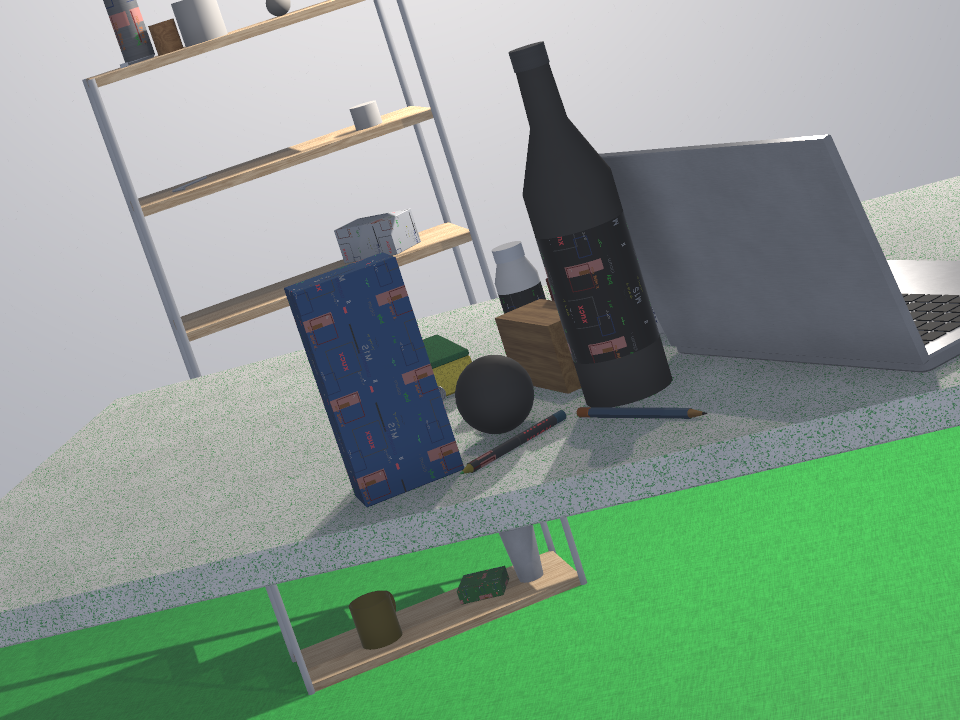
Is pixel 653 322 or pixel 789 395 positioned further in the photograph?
pixel 653 322

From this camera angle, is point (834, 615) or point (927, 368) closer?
point (927, 368)

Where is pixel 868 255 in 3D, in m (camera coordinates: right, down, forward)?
(0.280, -0.075, 1.291)

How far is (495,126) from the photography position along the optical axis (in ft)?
16.286

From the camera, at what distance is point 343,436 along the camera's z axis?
4.626 ft

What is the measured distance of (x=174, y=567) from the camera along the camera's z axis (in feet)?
4.690

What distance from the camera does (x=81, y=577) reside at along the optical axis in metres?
1.482

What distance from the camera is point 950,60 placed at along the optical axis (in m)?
5.290

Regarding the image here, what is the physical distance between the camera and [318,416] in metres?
1.760

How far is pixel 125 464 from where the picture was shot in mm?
1815

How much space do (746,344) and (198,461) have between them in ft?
1.855

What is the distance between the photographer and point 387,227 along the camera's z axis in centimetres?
311.3

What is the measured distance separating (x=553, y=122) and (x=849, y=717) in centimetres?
134.5

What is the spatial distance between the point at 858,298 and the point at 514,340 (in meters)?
0.385

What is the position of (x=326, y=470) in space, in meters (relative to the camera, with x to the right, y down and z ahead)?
(-0.134, 0.097, 1.565)

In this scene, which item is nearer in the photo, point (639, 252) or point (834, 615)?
point (639, 252)

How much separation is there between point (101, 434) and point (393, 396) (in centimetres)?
67.1
